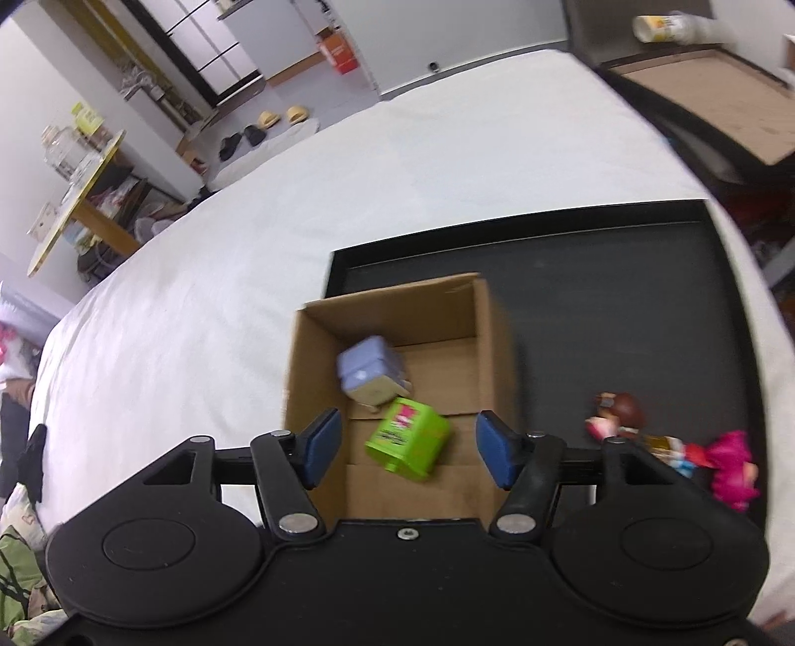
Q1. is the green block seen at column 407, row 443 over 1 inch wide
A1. Yes

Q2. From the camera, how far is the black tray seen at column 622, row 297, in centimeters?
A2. The black tray seen at column 622, row 297 appears at a camera distance of 30.0 centimeters.

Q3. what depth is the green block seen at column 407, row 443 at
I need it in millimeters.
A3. Relative to the camera, the green block seen at column 407, row 443 sits at a depth of 263 millimeters.

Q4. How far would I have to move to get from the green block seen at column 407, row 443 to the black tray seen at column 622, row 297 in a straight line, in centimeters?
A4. The segment joining the green block seen at column 407, row 443 and the black tray seen at column 622, row 297 has a length of 23.0 centimeters.

